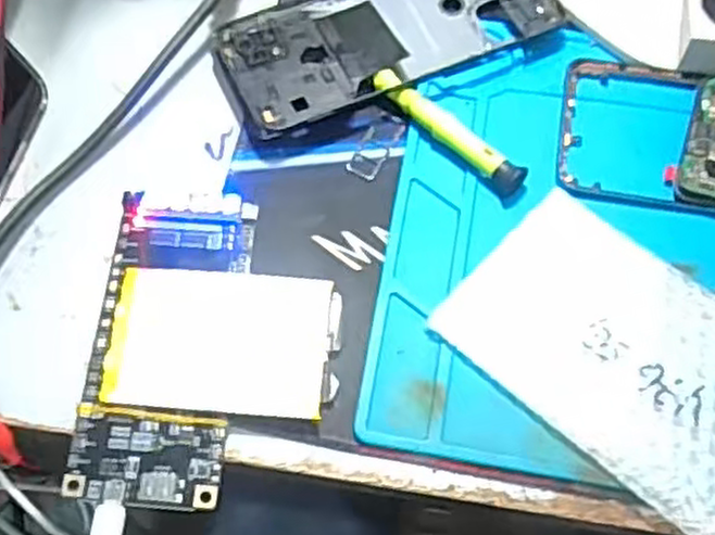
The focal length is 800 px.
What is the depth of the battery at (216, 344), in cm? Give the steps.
Opposite edges: (110, 337), (328, 355)
Physical size ≈ 9.2 cm
Apparent size = √((328 − 110)² + (355 − 337)²) = 219 px
Distance = focal length × physical size / apparent size = 800 × 9.2 / 219 = 33.6 cm
